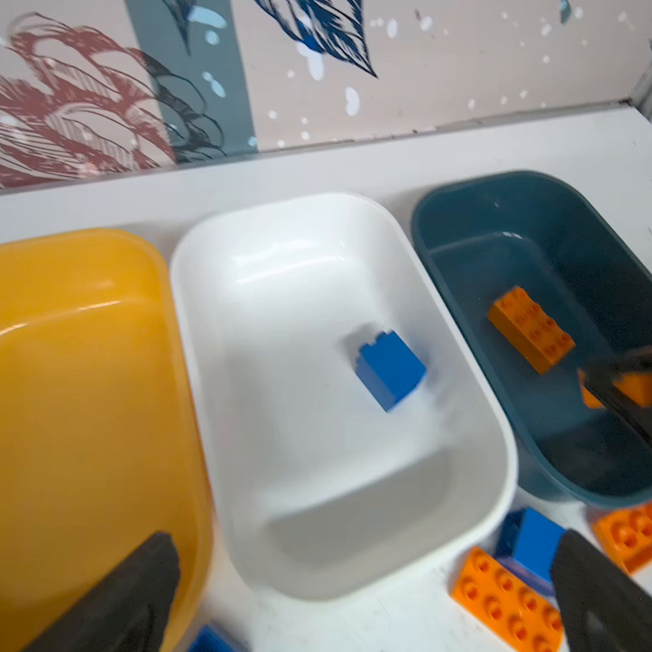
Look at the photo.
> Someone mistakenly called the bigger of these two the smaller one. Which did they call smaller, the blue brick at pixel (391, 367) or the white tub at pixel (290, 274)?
the white tub
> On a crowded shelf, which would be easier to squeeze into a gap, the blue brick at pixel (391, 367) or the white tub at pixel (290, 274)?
the blue brick
